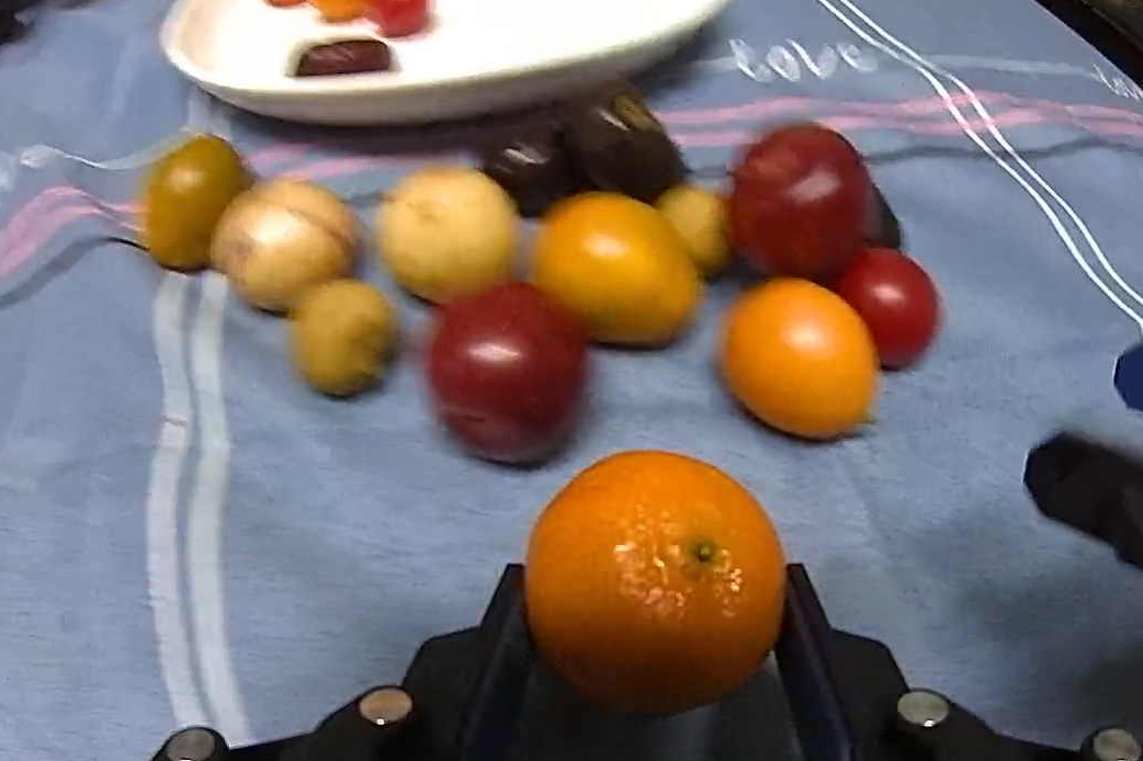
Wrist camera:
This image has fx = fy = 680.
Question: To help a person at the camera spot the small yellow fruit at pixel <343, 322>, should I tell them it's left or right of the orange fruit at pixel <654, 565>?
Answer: left

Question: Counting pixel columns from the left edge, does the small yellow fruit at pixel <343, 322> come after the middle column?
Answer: no

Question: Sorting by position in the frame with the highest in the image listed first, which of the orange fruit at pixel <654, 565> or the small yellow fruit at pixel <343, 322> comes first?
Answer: the small yellow fruit

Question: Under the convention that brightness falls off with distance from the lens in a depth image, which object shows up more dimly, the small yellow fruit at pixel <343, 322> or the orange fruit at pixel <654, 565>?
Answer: the small yellow fruit

